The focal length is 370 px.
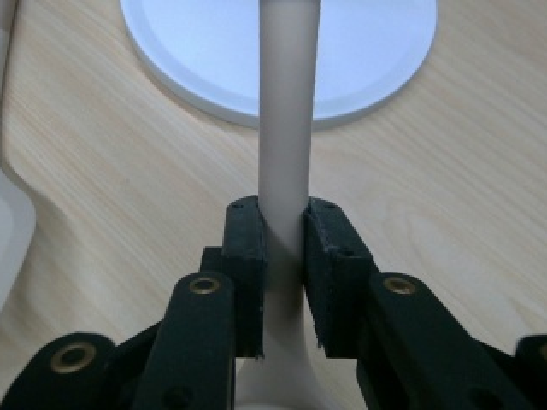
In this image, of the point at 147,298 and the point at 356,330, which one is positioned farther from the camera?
the point at 147,298

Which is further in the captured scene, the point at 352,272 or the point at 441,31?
the point at 441,31

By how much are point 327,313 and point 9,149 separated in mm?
203

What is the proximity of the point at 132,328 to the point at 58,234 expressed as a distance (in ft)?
0.203

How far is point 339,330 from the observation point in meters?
0.075

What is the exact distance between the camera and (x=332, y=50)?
23.2 centimetres

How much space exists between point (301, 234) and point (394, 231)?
0.134 meters

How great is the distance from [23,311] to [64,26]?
173mm

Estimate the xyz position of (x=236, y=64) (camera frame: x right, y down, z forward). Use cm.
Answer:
(-2.2, -8.4, 21.9)

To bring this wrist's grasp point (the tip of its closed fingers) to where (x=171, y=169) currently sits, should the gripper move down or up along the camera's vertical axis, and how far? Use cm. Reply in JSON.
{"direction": "up", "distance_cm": 2.6}

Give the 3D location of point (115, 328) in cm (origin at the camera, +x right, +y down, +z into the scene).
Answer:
(-7.6, 6.0, 17.4)

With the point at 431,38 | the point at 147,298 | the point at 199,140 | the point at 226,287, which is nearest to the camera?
the point at 226,287

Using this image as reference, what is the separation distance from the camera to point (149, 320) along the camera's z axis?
177mm

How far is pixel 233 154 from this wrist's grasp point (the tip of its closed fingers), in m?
0.108

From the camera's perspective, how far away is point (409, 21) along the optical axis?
0.810 ft

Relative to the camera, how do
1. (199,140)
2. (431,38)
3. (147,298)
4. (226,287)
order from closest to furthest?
(226,287) → (147,298) → (199,140) → (431,38)

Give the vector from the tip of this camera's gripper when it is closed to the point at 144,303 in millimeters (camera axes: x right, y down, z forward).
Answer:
(-65, 42, 67)

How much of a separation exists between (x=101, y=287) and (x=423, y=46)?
23.7 centimetres

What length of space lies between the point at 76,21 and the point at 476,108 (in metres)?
0.261

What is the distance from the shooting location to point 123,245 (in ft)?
0.612

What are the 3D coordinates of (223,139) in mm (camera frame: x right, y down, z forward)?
(-29, -38, 214)

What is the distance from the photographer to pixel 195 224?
0.641 ft

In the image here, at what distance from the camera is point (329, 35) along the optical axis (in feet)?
0.772

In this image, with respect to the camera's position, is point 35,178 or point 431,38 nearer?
point 35,178

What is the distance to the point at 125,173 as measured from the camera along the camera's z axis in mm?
199

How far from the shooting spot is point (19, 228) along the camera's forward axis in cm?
15.9

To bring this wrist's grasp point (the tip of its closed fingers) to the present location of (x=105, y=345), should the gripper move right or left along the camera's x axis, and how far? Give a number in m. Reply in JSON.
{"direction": "left", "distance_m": 0.028}
